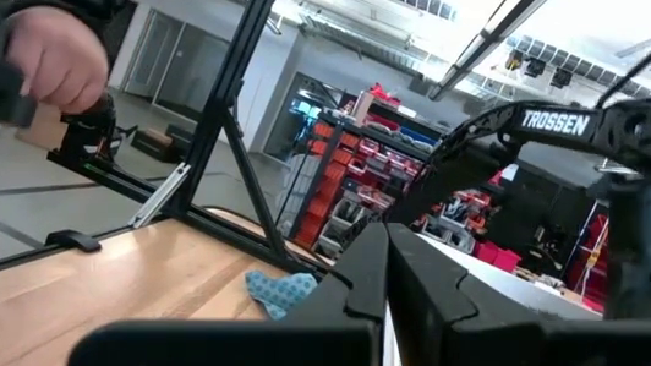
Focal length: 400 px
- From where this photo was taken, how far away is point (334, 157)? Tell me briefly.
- Point (334, 157) has a depth from the camera of 260.8 centimetres.
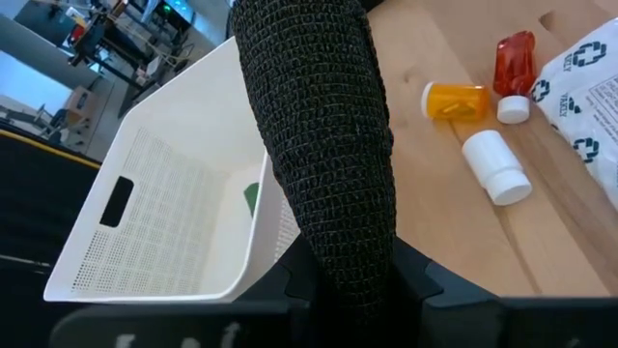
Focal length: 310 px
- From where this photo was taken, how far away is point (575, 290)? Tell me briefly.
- Point (575, 290) has a depth from the camera of 26.0 centimetres.
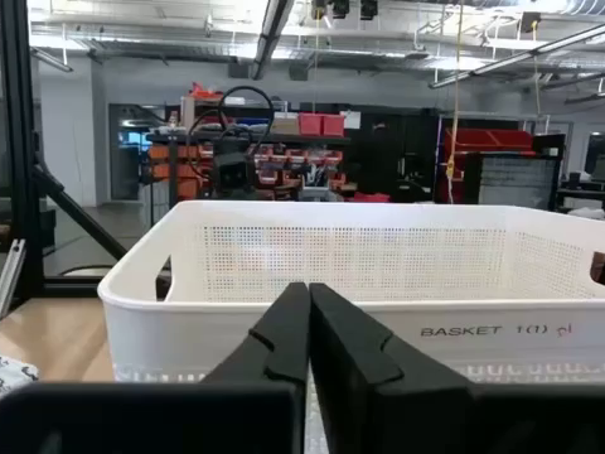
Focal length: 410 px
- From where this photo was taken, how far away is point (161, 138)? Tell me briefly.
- Point (161, 138) has a depth from the camera of 244.6 centimetres.
